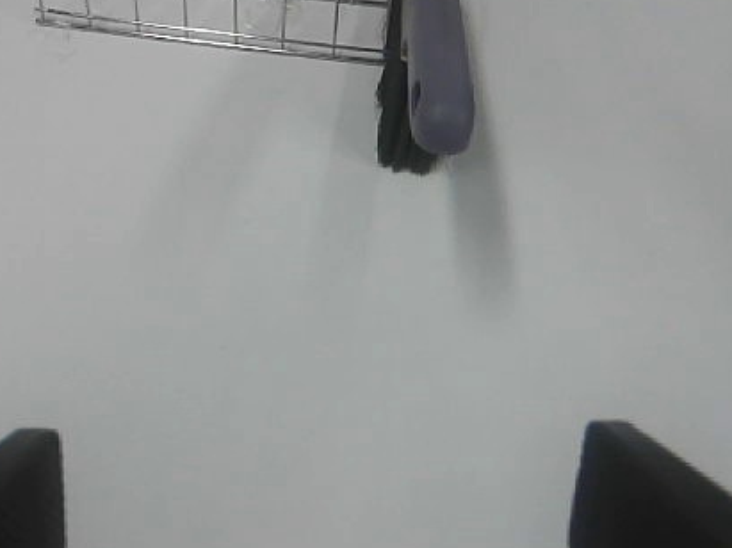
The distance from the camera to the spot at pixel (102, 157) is 55 centimeters.
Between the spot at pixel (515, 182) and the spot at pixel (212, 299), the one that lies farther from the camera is the spot at pixel (515, 182).
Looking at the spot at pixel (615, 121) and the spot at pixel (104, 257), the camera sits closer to the spot at pixel (104, 257).
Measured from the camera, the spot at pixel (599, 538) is 11 centimeters away.
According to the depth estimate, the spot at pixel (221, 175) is 55 centimeters from the camera.
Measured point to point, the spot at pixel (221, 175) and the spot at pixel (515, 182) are 18 centimeters apart.
